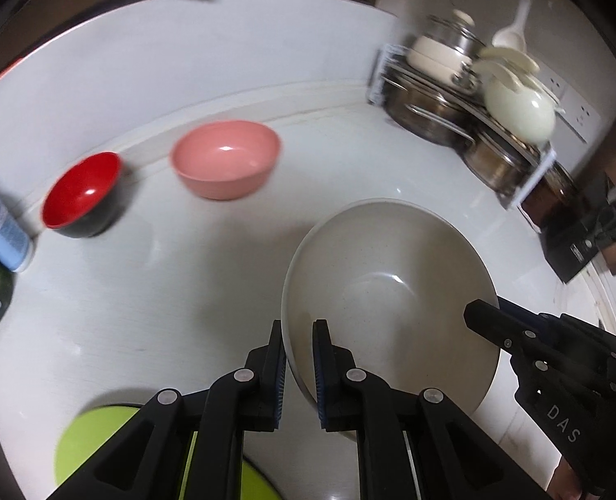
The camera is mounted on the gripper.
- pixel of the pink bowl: (226, 164)
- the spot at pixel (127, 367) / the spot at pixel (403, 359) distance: 212 millimeters
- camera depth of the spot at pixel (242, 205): 264 millimeters
